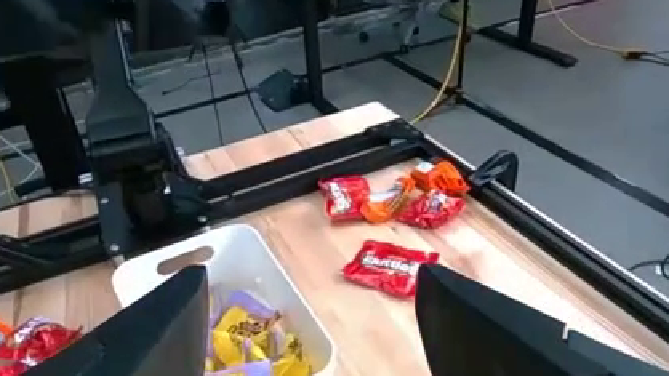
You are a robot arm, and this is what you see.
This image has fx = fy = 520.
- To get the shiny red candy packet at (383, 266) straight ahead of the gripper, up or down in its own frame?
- In gripper coordinates, the vertical direction toward the shiny red candy packet at (383, 266) is down.
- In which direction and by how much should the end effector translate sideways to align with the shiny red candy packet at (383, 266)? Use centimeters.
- Taken left-right from the claw, the shiny red candy packet at (383, 266) is located 10.5 cm right.
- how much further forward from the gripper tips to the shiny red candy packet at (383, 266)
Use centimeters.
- To be level with the shiny red candy packet at (383, 266), the gripper must still advance 38.2 cm.
